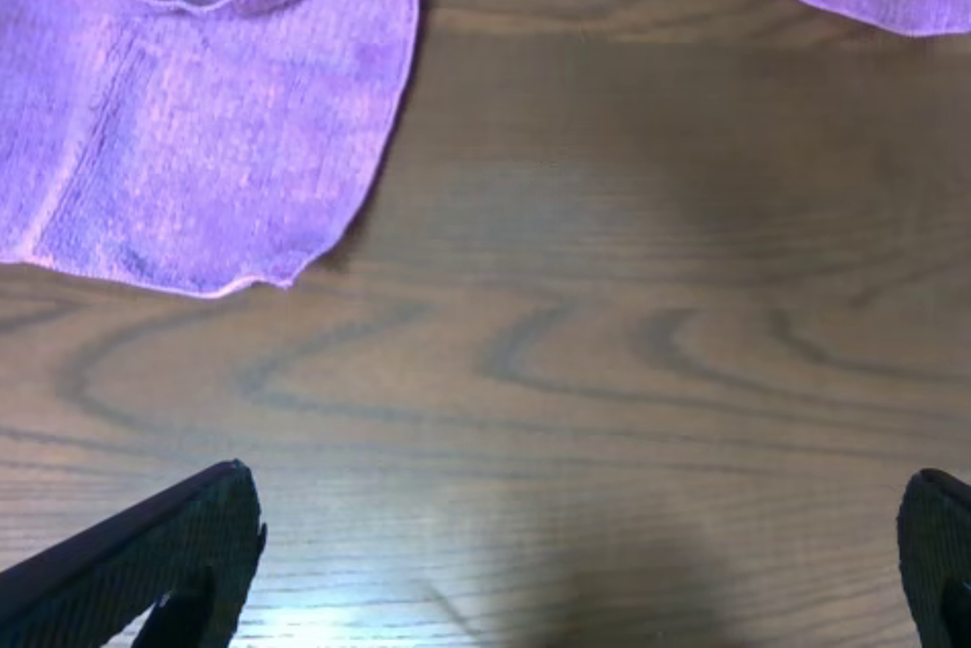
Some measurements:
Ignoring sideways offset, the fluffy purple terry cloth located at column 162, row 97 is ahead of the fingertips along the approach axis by 33.9 cm.
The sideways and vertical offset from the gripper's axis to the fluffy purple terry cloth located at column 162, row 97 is 25.4 cm to the left and 0.4 cm up.
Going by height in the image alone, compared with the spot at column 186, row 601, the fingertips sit higher.
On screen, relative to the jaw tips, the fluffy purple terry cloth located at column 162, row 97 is higher.
